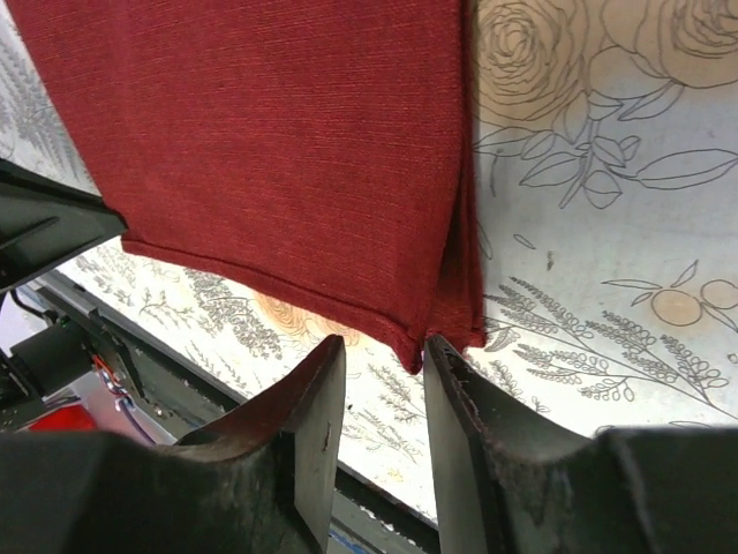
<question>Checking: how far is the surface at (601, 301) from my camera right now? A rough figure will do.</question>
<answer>Around 0.14 metres.</answer>
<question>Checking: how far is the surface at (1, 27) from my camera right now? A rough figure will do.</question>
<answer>Around 0.31 metres.</answer>
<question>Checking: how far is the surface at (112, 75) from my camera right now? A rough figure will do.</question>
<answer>Around 0.24 metres.</answer>
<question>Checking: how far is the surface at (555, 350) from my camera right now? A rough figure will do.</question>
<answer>Around 0.16 metres.</answer>
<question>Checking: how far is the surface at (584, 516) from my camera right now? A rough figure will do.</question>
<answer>Around 0.04 metres.</answer>
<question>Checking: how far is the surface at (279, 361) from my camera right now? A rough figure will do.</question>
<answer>Around 0.29 metres.</answer>
